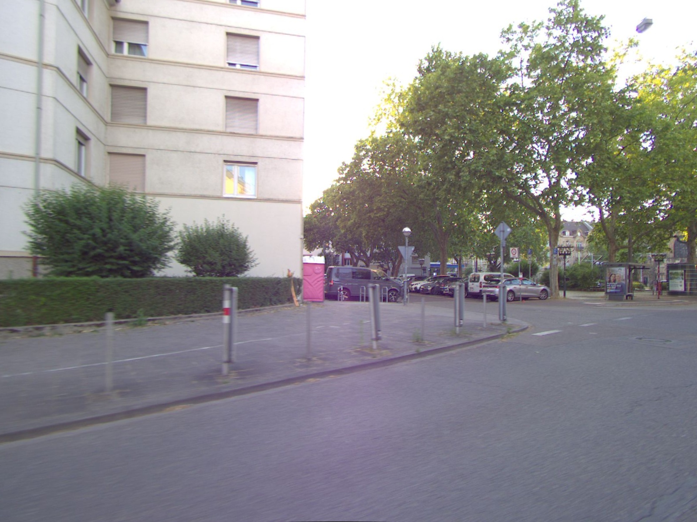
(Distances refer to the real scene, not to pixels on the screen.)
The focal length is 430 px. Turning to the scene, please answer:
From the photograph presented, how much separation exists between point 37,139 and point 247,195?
865 centimetres

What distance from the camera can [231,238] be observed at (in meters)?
15.3

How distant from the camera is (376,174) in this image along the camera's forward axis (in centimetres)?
4182

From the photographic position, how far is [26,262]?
13613mm

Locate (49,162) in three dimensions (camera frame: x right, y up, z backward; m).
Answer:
(-9.87, 3.11, -13.98)

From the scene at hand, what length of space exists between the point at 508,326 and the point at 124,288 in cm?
958

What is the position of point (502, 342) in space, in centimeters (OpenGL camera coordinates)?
(321, -164, -899)

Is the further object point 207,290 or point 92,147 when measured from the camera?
point 92,147

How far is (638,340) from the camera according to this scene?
9.36 metres

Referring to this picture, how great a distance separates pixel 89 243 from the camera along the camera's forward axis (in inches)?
436

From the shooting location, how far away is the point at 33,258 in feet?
45.0

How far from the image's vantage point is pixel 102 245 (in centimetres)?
1102

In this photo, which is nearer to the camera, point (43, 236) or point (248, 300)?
point (43, 236)

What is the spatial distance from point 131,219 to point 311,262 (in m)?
11.1

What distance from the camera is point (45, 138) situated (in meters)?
14.0

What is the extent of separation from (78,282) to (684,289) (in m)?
44.8

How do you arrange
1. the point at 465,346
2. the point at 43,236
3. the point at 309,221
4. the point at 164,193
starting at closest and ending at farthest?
1. the point at 465,346
2. the point at 43,236
3. the point at 164,193
4. the point at 309,221

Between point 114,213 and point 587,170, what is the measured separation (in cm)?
2493

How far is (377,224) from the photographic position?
174 feet

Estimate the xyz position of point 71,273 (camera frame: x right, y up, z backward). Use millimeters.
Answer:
(-6100, -266, -9334)

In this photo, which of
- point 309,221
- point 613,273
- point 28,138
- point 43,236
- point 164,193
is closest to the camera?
point 43,236

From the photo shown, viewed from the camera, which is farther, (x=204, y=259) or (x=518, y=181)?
(x=518, y=181)

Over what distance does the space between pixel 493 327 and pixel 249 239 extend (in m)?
13.3
